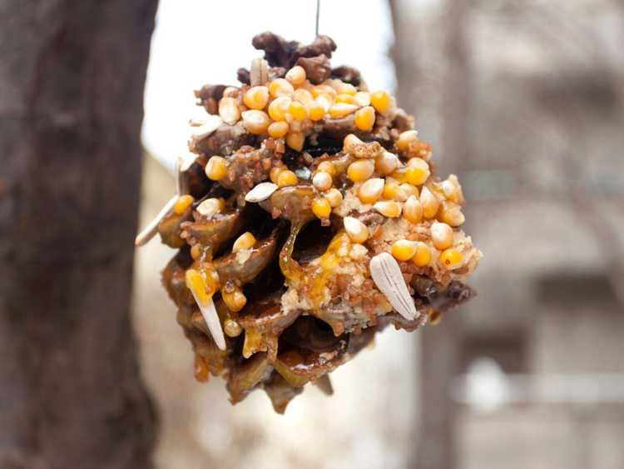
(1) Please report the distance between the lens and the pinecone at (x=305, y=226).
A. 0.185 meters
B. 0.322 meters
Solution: B
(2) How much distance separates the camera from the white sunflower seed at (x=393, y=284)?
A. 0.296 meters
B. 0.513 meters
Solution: A
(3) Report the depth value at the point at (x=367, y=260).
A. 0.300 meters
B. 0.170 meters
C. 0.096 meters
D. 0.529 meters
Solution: A
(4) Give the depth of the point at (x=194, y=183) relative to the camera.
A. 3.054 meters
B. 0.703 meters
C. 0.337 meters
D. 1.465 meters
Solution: C
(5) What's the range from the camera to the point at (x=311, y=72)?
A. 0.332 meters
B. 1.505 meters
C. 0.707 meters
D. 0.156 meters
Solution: A
